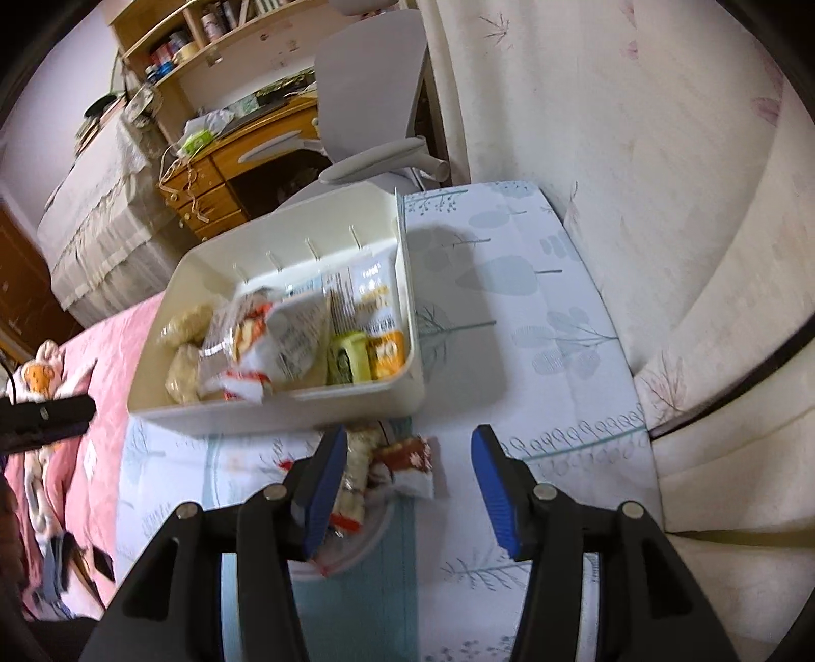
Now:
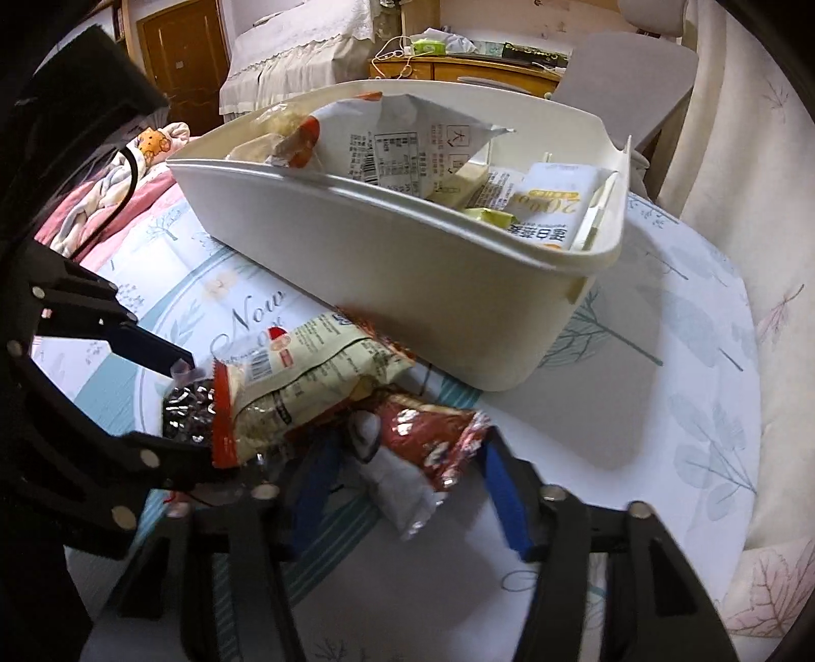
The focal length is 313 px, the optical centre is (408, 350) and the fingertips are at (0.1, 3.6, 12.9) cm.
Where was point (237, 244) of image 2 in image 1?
[220, 430]
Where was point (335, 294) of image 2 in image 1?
[310, 422]
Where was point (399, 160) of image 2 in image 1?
[293, 343]
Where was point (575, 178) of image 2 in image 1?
[380, 274]
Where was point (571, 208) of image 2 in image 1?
[388, 300]
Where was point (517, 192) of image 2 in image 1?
[355, 302]
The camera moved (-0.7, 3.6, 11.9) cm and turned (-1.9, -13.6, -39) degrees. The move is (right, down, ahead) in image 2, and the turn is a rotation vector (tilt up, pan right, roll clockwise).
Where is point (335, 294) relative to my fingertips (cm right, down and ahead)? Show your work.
Same point in image 1: (310, 422)
Lens distortion: small
Corrected for the turn = (310, 422) rotated by (1.9, 13.6, 39) degrees = (364, 359)
Shift in y = 359 - 294 = 65 px
Pixels from centre = 359 - 350 = 9 px
Depth = (focal length × move down - pixels from centre × move ahead) / shift = (313 × 3.6 - 9 × 11.9) / 65 = (1126.8 - 107.1) / 65 = 1019.7 / 65 = 15.7 cm
Right of the camera ≈ -3.8 cm
Down from the camera ≈ -2.9 cm
From the fingertips = (right, down, depth) - fingertips = (-3.8, -2.9, 15.7) - (0.1, 3.6, 12.9) = (-3.9, -6.5, 2.8) cm
Between the fingers? no
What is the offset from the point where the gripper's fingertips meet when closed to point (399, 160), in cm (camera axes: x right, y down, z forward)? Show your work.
Same point in image 1: (293, 343)
Lens distortion: too large to triangulate
Depth ≈ 11.8 cm
Right of the camera ≈ -0.4 cm
Down from the camera ≈ -8.3 cm
From the fingertips = (right, down, depth) - fingertips = (-0.4, -8.3, 11.8) - (0.1, 3.6, 12.9) = (-0.5, -11.9, -1.1) cm
Between the fingers? no
